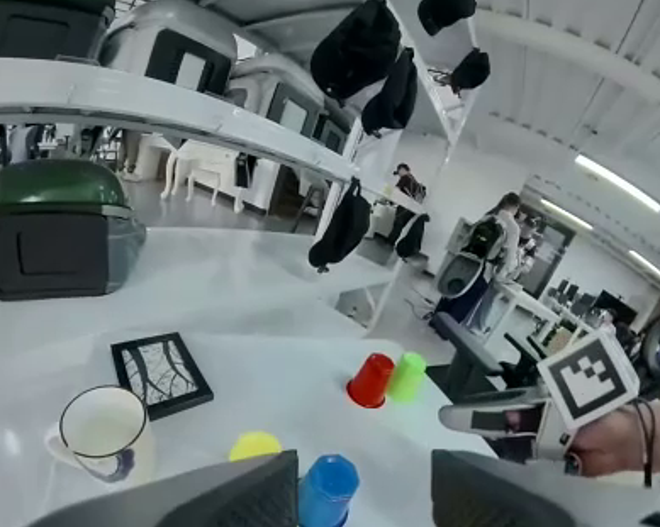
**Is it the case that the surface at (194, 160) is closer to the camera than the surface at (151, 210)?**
No.

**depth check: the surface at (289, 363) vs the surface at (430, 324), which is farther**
The surface at (430, 324).

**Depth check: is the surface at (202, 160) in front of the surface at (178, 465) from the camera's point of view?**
No.

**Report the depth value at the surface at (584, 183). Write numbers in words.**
Ten feet.

